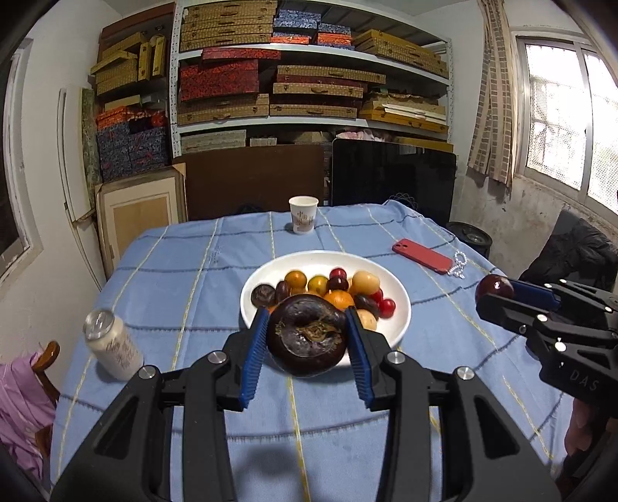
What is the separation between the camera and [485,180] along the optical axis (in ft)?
4.14

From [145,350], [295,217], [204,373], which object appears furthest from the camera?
[295,217]

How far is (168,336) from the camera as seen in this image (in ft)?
1.00

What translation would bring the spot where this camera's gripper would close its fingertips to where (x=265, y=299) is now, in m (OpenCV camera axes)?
(-0.059, 0.032, 0.218)

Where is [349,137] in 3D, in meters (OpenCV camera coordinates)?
(0.277, -0.734, 1.342)

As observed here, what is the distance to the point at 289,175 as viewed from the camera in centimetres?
133.7

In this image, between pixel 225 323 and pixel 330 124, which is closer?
pixel 225 323

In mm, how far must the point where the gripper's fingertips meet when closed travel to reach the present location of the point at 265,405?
177

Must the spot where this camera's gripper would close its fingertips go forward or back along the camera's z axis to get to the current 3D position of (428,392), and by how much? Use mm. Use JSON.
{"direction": "back", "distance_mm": 67}

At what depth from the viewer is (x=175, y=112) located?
1024 millimetres

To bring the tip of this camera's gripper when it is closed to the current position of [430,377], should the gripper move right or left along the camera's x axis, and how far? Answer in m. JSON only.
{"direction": "right", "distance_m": 0.045}

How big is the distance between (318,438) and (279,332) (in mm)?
186

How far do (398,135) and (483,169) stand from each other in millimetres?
646

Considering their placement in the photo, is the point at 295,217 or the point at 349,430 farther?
the point at 295,217

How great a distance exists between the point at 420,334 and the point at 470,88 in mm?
1869

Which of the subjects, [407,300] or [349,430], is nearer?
[349,430]

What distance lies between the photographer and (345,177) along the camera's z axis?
1342 mm

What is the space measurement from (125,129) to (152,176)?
0.43m

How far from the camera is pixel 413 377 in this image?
0.07 meters

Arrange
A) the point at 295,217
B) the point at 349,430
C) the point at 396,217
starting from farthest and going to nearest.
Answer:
1. the point at 396,217
2. the point at 295,217
3. the point at 349,430

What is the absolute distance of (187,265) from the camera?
0.47m

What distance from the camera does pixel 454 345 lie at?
0.29 m

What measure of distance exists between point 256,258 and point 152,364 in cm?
30.7

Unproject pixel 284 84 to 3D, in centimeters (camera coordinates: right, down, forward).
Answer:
(-11.7, -95.4, 108.1)

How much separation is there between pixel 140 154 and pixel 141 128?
203 mm

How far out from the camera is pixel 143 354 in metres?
0.27

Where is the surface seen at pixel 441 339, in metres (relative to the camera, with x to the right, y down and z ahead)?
(0.211, 0.132, 0.307)
